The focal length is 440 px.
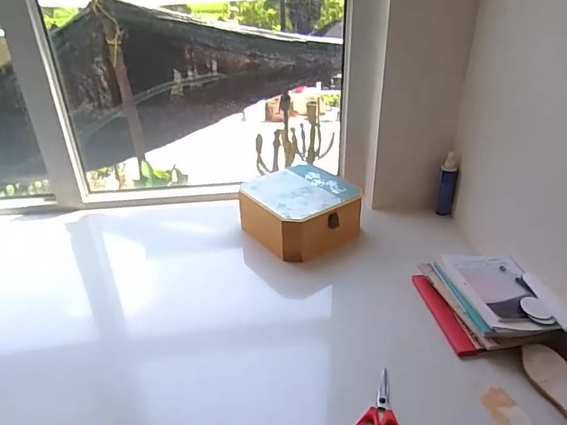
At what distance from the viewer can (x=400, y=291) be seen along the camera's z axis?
127.0cm

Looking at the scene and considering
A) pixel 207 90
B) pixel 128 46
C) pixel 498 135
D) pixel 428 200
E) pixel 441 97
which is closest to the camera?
pixel 498 135

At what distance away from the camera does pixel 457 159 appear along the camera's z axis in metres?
1.07

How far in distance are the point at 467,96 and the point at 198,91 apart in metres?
1.18

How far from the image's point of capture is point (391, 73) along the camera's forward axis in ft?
3.31

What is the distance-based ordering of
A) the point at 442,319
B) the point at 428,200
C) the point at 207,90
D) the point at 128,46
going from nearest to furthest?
the point at 442,319, the point at 428,200, the point at 128,46, the point at 207,90

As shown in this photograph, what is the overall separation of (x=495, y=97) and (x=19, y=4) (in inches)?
41.83

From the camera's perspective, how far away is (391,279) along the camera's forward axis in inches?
50.87

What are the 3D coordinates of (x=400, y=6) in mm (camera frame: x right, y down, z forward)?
(254, -446, 935)

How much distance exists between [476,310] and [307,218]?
1.251 feet

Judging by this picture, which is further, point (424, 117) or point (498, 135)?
point (424, 117)

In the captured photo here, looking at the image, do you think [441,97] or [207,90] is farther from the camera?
[207,90]

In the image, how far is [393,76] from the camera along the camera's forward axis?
1013 mm

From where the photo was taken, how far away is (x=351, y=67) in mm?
1110

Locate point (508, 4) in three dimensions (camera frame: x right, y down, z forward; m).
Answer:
(0.444, -0.409, 0.843)

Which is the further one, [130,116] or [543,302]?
[130,116]

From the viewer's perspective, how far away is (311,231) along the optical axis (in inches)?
38.16

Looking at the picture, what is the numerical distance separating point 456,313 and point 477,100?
500 mm

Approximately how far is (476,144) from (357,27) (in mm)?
397

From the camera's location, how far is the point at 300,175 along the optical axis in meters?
1.14

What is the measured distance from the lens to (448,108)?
3.456ft

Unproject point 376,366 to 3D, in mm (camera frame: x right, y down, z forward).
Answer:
(289, 474, 1336)

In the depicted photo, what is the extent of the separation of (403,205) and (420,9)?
486 mm
